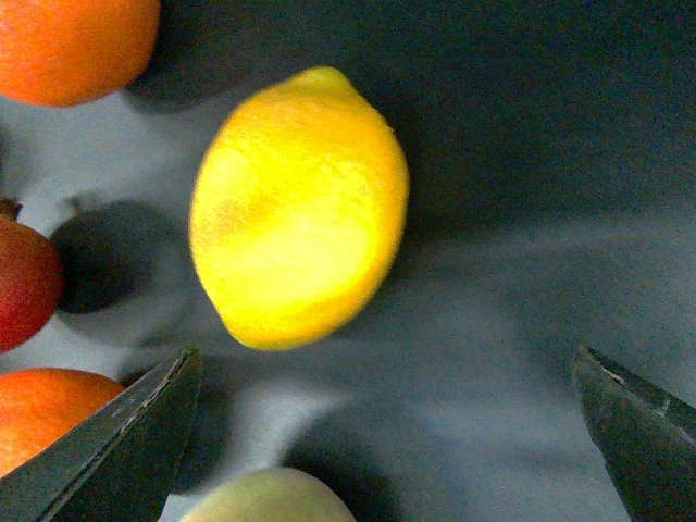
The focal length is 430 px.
For someone being photographed and looking back at this camera, is the red apple on their right or left?
1) right
2) left
1)
If a flash went off at the camera, which object would its light reach last, the red apple or the lemon?
1) the red apple
2) the lemon
1)
If you're looking at the lemon in the image and want to look at the red apple next, which way do you shift your gaze, left or right?
1) left
2) right
1)
A rangefinder aimed at the red apple accidentally measured the lemon instead. Is the resulting reading for the red apple too low or too high?
1) too high
2) too low
2)
